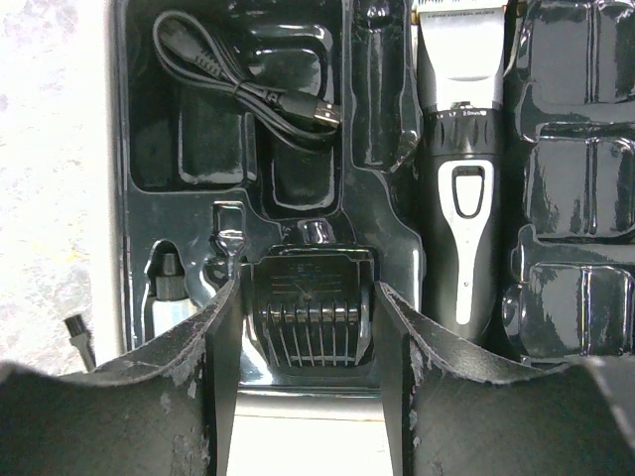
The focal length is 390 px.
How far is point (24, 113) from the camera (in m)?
0.24
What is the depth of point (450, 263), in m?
0.18
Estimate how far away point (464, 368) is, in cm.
7.2
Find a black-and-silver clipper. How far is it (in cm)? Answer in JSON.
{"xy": [461, 32], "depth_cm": 17.6}
